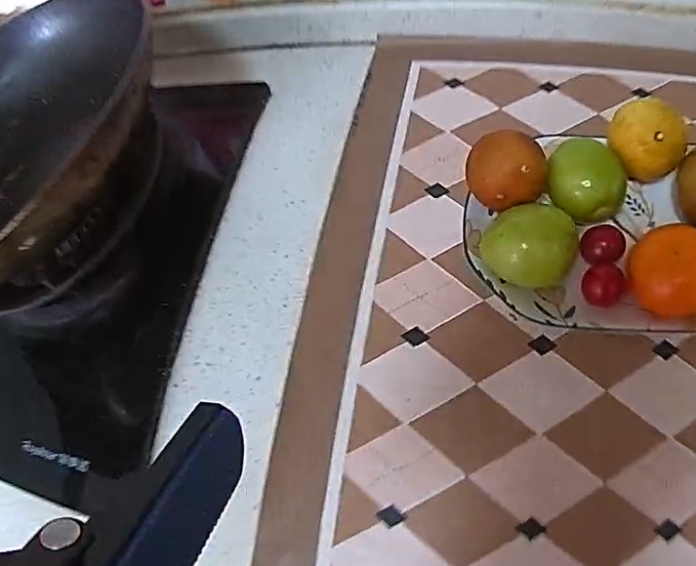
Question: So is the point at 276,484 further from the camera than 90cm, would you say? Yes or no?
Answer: no

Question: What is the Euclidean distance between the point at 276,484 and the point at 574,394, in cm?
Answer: approx. 19.7cm

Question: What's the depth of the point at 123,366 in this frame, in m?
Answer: approx. 0.429m

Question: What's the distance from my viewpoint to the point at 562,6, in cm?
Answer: approx. 46.4cm

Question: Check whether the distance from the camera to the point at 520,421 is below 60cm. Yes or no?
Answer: yes

